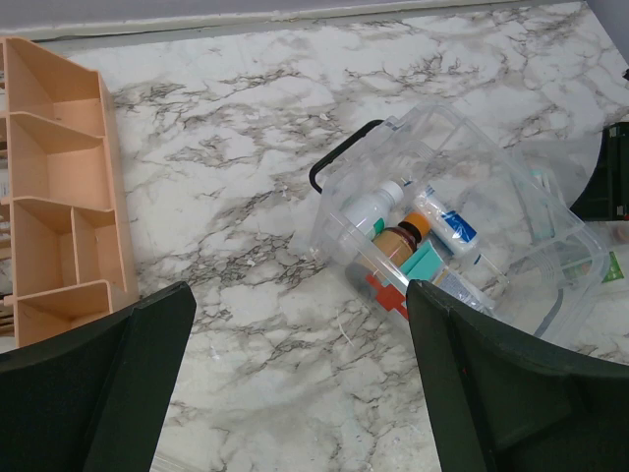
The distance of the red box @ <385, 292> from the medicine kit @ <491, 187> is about 9.3 inches.
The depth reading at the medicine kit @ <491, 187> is 18.8 inches.
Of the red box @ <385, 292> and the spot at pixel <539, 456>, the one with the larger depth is the red box @ <385, 292>.
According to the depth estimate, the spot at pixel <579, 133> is 20.9 inches from the camera.
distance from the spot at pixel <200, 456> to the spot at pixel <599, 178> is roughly 19.3 inches
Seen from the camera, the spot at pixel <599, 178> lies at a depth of 16.4 inches.
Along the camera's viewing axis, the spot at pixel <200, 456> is 13.1 inches out.
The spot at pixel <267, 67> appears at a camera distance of 19.1 inches.
